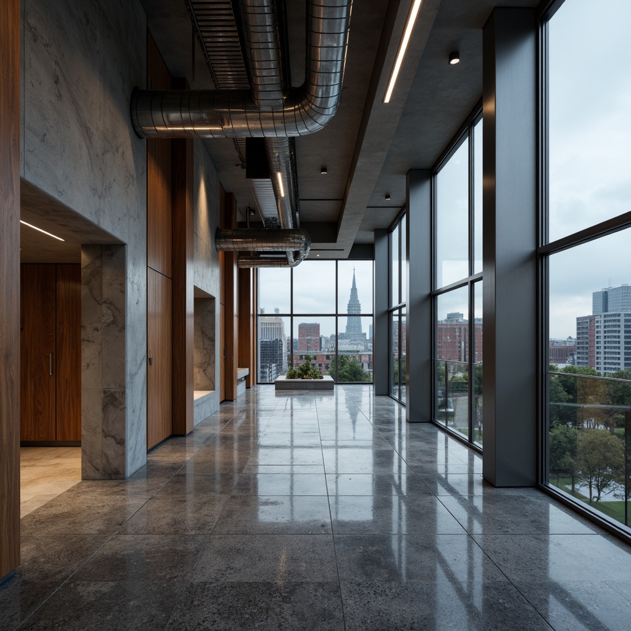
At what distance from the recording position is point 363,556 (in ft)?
10.9

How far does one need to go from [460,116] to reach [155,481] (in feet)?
21.0

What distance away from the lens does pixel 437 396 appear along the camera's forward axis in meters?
9.21

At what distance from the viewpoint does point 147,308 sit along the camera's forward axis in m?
6.11

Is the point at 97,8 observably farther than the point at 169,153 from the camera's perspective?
No

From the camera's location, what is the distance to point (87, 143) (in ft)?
13.8

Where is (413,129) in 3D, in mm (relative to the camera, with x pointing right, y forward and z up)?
(1524, 7637, 2890)

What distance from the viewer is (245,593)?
2.82 meters

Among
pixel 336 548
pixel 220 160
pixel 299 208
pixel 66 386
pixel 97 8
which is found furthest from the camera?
pixel 299 208

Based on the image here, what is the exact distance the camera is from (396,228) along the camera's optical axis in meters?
13.7

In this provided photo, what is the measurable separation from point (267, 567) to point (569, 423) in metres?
2.98

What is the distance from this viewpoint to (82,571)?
3.11 metres

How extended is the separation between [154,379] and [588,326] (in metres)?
5.09

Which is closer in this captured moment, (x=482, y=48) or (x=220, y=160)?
(x=482, y=48)

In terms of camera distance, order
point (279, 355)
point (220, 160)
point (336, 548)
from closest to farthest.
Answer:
point (336, 548) < point (220, 160) < point (279, 355)

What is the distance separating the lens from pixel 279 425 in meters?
8.73

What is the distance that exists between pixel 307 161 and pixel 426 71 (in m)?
3.73

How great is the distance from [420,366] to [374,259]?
5.57 m

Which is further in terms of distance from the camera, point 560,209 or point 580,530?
point 560,209

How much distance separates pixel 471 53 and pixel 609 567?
209 inches

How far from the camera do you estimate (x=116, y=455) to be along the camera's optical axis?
17.0ft

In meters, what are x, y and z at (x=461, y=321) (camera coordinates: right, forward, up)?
(2.29, 7.73, -0.09)

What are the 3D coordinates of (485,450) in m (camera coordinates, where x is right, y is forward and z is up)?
(1.81, 5.24, -1.44)
